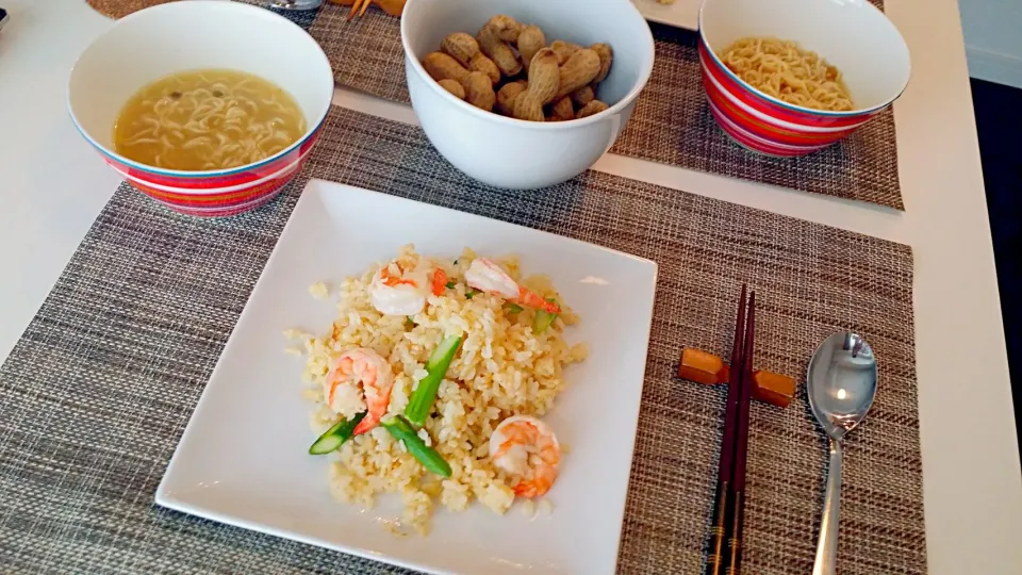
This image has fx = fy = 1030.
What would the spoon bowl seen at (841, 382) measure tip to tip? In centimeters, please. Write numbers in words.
Seven centimetres
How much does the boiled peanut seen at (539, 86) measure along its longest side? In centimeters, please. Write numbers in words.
Five centimetres
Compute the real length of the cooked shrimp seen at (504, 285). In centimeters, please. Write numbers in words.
Six centimetres
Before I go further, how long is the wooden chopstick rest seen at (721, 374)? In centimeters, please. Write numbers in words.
Seven centimetres
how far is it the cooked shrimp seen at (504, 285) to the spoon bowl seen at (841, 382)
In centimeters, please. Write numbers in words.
Twenty-two centimetres
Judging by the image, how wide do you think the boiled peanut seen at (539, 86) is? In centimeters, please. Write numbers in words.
Two centimetres
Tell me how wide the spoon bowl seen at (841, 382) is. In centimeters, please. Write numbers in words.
Four centimetres
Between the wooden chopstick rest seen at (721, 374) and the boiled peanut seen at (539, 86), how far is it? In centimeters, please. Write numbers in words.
Twenty-one centimetres
